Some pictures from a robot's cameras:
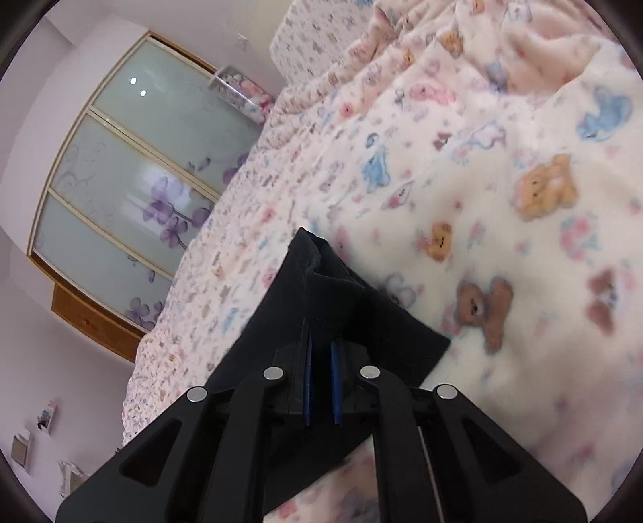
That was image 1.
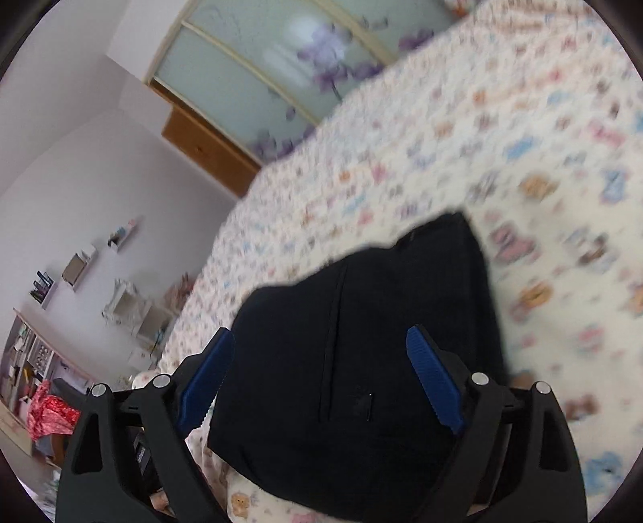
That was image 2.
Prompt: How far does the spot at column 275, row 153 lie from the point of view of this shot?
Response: Approximately 221.8 centimetres.

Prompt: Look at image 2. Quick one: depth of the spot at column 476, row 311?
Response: Approximately 12.2 centimetres.

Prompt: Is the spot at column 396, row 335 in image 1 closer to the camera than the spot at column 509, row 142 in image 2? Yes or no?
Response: Yes.

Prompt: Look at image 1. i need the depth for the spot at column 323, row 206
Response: Approximately 24.9 centimetres.

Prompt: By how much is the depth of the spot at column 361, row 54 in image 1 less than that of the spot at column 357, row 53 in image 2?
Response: 99.8 centimetres.

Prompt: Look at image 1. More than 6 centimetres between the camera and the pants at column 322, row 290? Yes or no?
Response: Yes.

